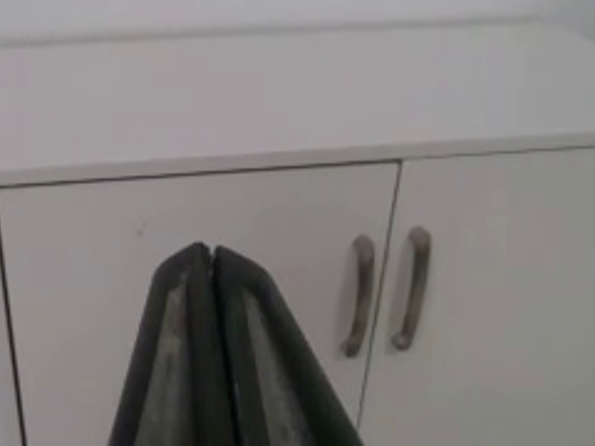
Query: Is the spot at pixel column 556, row 283 or is the spot at pixel column 365, row 1 the farther one from the camera?
Result: spot at pixel column 365, row 1
Query: Checking: how far is the spot at pixel column 55, row 422 from my camera right now (m)? Just the number.
Result: 0.56
Query: I want to know how far the spot at pixel column 85, row 147 is from the camera. (in m) Just the number.
Result: 0.48
Query: Camera distance of the spot at pixel column 345, row 313 (m)? Just the number.
Result: 0.57
Query: From this vantage point, how far off is the spot at pixel column 395, row 58 (m)? Just the number.
Result: 0.68
